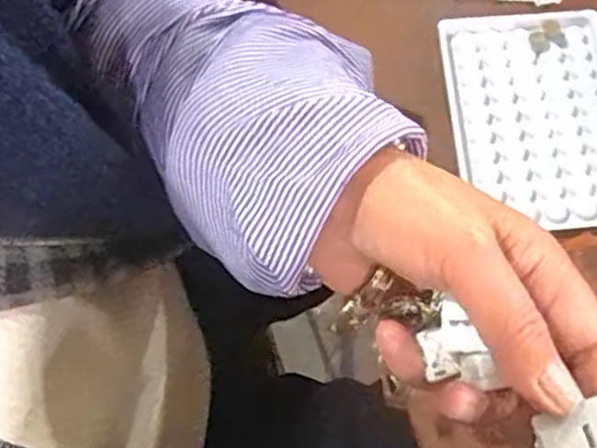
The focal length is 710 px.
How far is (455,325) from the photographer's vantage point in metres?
0.26

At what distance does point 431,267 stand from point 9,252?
157 mm

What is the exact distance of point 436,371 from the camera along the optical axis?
0.27 meters

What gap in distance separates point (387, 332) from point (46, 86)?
0.16 meters

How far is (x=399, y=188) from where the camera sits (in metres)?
0.26

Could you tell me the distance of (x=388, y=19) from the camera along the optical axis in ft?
1.31

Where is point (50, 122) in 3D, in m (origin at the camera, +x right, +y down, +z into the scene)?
(-0.089, -0.038, 0.278)

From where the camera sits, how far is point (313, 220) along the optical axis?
0.27 m

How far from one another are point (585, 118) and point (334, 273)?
0.577 ft

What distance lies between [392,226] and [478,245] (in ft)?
0.11

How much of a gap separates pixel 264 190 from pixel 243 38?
0.273ft

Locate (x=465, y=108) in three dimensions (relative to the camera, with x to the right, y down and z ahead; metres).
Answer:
(0.091, -0.063, 0.376)

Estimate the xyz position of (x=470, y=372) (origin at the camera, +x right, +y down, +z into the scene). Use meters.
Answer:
(0.062, 0.053, 0.256)

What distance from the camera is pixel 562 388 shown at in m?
0.24

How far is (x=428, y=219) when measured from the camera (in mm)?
253

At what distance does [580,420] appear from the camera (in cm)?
23.7

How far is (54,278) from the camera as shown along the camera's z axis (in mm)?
309

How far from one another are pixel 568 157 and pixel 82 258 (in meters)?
0.24
